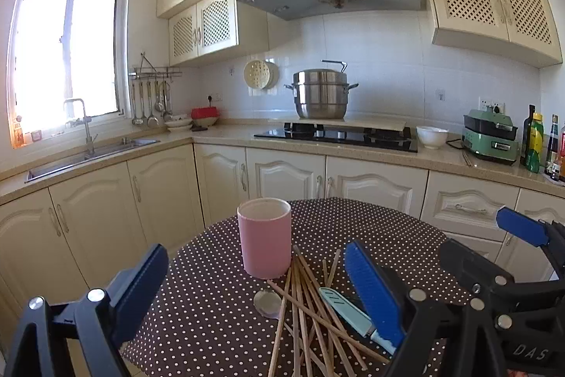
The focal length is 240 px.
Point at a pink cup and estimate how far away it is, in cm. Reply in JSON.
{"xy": [264, 236], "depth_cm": 34.0}
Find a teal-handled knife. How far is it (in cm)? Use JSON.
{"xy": [347, 312], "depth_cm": 26.1}
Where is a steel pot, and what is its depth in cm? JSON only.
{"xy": [322, 94], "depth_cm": 106.7}
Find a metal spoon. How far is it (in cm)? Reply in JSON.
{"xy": [267, 303], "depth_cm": 30.0}
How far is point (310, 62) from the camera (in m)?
1.390
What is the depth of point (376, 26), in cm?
105.0
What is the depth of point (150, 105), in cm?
169.3
